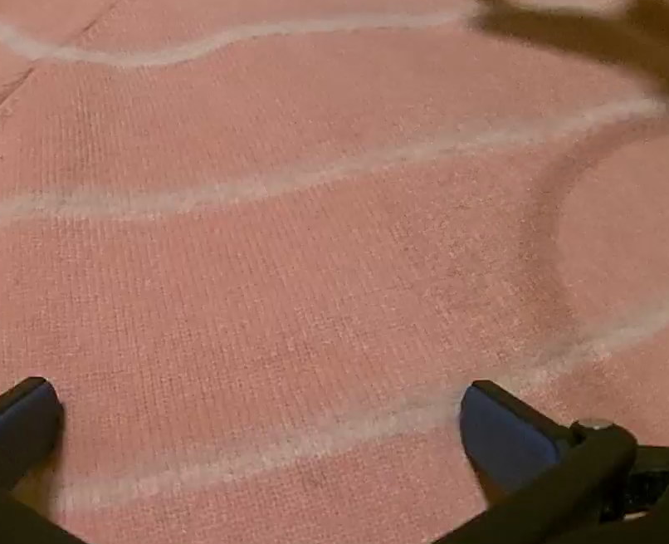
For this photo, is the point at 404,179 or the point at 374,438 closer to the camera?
The point at 374,438
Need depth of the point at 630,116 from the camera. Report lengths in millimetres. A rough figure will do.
236 mm
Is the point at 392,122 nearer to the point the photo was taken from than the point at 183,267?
No
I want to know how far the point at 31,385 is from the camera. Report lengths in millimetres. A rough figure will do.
121 mm
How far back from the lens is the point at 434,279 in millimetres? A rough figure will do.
171 mm
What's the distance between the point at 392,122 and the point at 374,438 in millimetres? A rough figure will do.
119 mm
